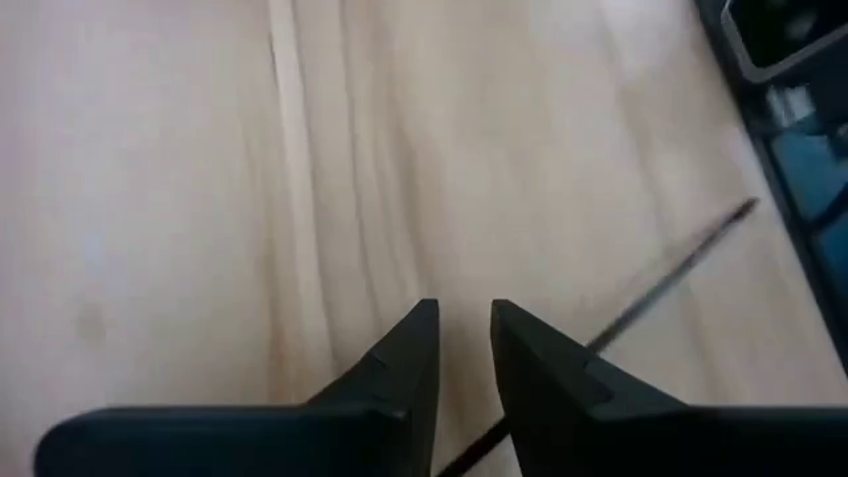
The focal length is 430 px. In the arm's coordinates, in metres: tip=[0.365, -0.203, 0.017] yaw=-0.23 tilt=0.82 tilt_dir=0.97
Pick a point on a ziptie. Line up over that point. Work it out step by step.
Ziptie: pixel (669, 276)
Where the gripper would land: (447, 327)
Error right in the picture ≈ 0.090 m
Error up in the picture ≈ 0.025 m
Picture right, in the arm's axes = (cos(yaw), sin(yaw)) = (cos(-0.23), sin(-0.23)) = (0.974, -0.228)
Picture up, in the arm's axes = (-sin(yaw), cos(yaw)) = (0.228, 0.974)
Move = error right · picture right + error up · picture up = 0.090 · (0.974, -0.228) + 0.025 · (0.228, 0.974) = (0.093, 0.004) m
New position = tip + move = (0.365, -0.203) + (0.093, 0.004) = (0.458, -0.199) m
Length of the move = √(0.093² + 0.004²) = 0.093 m
Lined up before moving (within 0.02 m)? 0.093 ≥ 0.02, so no
